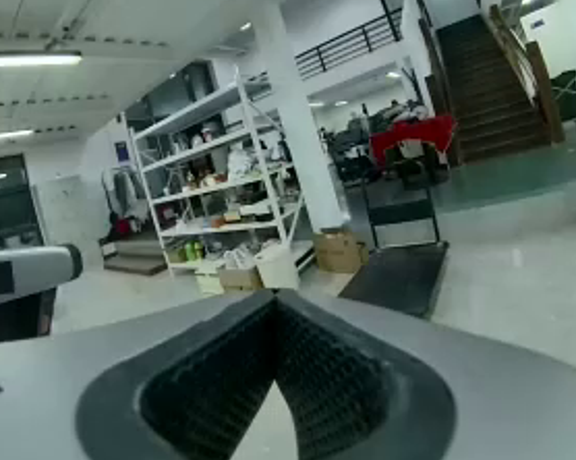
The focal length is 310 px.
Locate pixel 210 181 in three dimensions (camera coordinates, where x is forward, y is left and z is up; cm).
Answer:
(307.3, 78.1, 46.7)

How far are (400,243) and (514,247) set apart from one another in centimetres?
95.3

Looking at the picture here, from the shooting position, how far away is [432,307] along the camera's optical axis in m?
1.755

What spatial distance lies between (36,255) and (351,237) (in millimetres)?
2594

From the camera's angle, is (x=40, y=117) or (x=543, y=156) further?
(x=40, y=117)

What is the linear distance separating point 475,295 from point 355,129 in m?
3.775

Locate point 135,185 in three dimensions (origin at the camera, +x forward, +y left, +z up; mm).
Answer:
(6518, 3374, 863)

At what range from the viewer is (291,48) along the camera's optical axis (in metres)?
2.704

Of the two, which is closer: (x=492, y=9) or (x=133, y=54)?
(x=133, y=54)

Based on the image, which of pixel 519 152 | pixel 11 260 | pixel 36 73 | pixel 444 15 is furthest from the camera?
pixel 444 15

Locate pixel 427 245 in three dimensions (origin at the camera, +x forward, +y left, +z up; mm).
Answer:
(2288, -1035, -148)

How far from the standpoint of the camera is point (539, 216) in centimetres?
207.4

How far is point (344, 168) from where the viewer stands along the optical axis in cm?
503.4

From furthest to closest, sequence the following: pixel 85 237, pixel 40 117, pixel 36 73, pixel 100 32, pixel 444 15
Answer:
1. pixel 444 15
2. pixel 85 237
3. pixel 40 117
4. pixel 36 73
5. pixel 100 32

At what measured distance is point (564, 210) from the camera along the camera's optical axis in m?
1.949

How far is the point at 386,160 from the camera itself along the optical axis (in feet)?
12.280

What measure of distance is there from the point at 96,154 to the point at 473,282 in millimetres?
6811

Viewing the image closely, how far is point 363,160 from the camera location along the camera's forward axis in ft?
15.861

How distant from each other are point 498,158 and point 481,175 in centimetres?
63.1

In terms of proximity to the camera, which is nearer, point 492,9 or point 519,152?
point 519,152

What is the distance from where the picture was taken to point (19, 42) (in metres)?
1.990

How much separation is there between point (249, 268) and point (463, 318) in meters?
1.609

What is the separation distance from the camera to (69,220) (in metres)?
5.422
